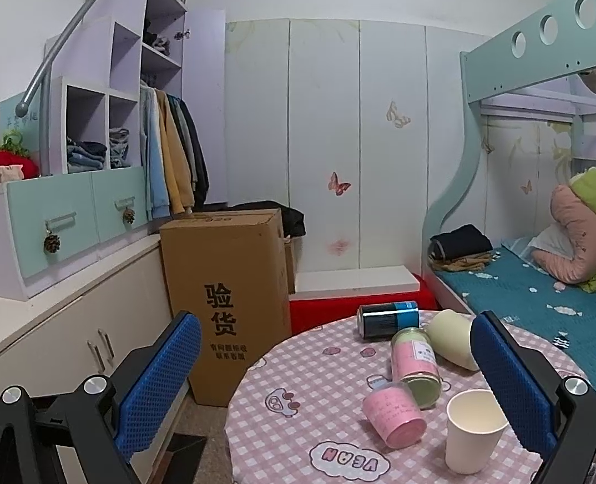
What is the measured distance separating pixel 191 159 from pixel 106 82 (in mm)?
633

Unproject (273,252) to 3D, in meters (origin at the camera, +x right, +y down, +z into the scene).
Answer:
(-0.088, 0.039, 1.217)

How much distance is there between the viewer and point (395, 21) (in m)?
1.605

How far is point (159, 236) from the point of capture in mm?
1304

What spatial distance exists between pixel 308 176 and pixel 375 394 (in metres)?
1.543

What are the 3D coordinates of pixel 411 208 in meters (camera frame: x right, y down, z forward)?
(0.639, -0.187, 1.849)

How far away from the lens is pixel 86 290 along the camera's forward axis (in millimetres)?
778

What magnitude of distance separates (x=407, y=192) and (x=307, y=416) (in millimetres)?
1606

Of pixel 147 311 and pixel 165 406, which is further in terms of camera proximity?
pixel 147 311

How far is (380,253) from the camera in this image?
6.296 ft

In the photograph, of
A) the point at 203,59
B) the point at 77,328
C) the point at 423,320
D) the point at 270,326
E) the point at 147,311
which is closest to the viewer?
the point at 423,320

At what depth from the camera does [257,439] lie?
387mm

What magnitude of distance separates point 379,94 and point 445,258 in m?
0.954

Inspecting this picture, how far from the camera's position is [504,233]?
72.58 inches

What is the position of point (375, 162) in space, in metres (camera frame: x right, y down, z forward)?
(0.420, -0.435, 1.796)

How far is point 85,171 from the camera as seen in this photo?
36.60 inches

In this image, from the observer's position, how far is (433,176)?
1.795m

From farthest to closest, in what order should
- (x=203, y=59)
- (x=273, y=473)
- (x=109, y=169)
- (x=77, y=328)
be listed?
(x=203, y=59), (x=109, y=169), (x=77, y=328), (x=273, y=473)

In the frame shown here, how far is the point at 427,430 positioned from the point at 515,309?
3.419 ft

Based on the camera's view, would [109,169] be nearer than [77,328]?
No

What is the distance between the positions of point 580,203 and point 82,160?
2.095 meters

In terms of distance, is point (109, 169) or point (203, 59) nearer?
point (109, 169)

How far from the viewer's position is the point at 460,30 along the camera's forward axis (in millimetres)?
1587
